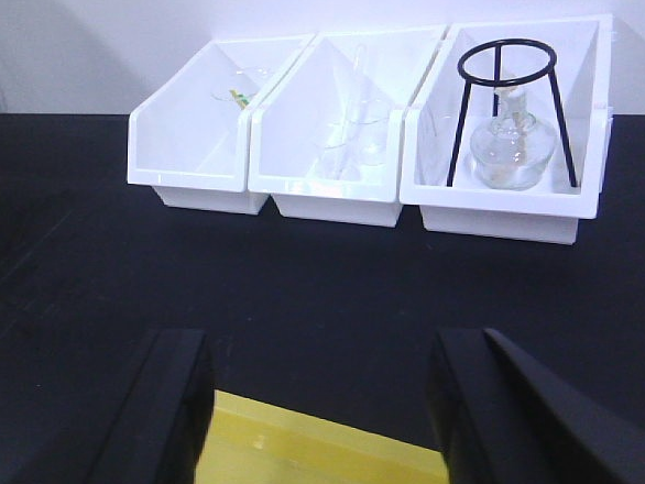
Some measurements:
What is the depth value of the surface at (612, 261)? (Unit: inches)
The camera is 17.8 in from the surface at (612, 261).

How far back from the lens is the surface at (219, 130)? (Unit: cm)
Maybe 70.8 cm.

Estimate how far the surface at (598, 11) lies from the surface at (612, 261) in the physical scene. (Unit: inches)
10.0 in or so.

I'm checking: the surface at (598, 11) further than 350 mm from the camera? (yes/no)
Yes

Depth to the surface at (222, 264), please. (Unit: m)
It's about 0.551 m away.

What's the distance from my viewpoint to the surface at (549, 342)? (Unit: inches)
16.1 in or so.

